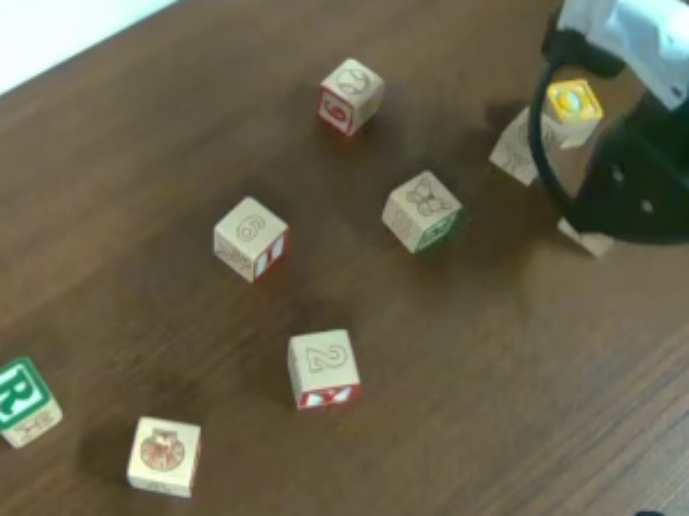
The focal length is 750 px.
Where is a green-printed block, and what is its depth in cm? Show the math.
Pixel: (422, 206)
Edges: (395, 235), (446, 188)
Apparent size = sqrt((446 - 395)^2 + (235 - 188)^2) = 69 px
Physical size ≈ 4.0 cm
Distance = focal length * physical size / apparent size = 750 * 4.0 / 69 = 43.5 cm
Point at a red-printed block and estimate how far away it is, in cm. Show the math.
Pixel: (323, 367)
Edges: (291, 374), (355, 363)
Apparent size = sqrt((355 - 291)^2 + (374 - 363)^2) = 65 px
Physical size ≈ 3.3 cm
Distance = focal length * physical size / apparent size = 750 * 3.3 / 65 = 38.1 cm
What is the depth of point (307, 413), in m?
0.405
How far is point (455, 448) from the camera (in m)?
0.400
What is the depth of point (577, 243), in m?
0.460
